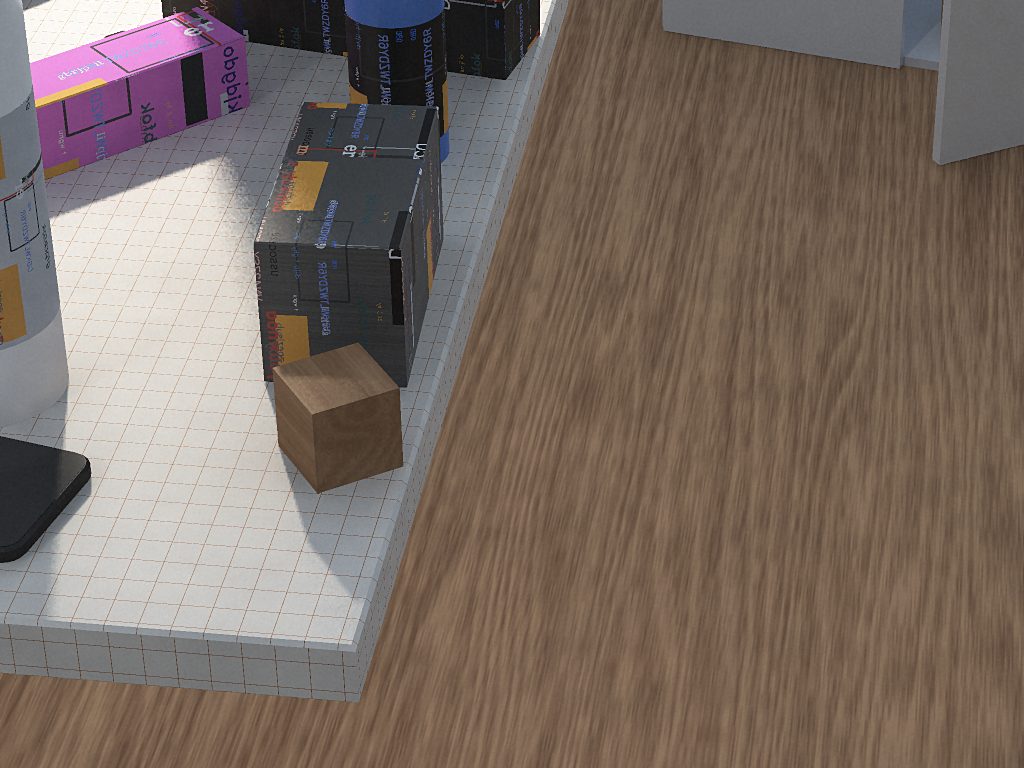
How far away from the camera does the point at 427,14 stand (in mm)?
1417

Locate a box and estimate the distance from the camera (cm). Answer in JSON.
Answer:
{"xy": [351, 235], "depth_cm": 126.5}

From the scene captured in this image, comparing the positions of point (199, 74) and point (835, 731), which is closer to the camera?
point (199, 74)

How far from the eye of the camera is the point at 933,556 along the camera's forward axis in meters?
2.42

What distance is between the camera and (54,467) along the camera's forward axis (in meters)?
1.24

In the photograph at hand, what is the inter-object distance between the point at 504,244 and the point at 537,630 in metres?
0.61

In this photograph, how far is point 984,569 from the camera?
7.881ft

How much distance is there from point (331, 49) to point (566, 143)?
1.47 metres

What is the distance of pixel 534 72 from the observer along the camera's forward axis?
61.27 inches

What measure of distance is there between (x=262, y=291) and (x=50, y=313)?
0.09 meters

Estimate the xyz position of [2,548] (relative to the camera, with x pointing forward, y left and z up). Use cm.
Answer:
(118.9, 21.1, -6.8)

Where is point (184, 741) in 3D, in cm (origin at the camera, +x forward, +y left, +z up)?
(223.9, 25.5, -27.9)

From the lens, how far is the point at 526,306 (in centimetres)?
276.0

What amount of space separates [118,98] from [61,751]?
0.89 meters

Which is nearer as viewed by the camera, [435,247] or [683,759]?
[435,247]

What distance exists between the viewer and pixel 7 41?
1.19 m

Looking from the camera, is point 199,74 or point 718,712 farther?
point 718,712

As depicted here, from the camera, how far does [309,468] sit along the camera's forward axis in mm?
1231
